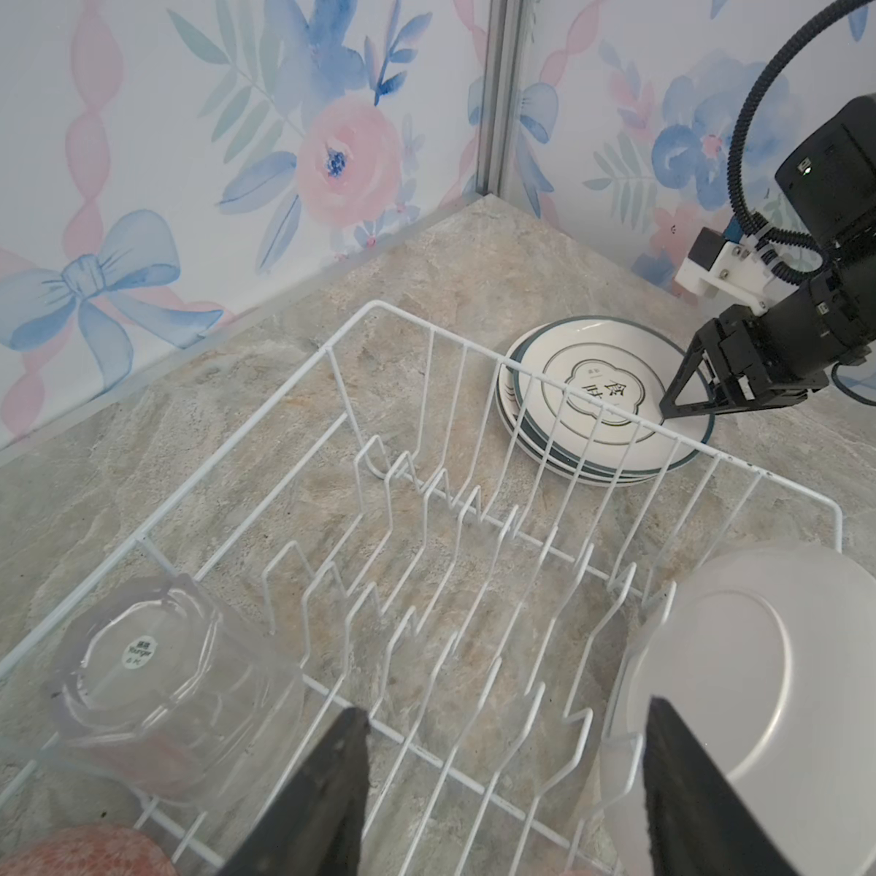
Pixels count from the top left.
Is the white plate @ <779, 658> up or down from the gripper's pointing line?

Move down.

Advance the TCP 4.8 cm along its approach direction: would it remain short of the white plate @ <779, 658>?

yes

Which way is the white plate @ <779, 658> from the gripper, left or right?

It's right for the white plate @ <779, 658>.

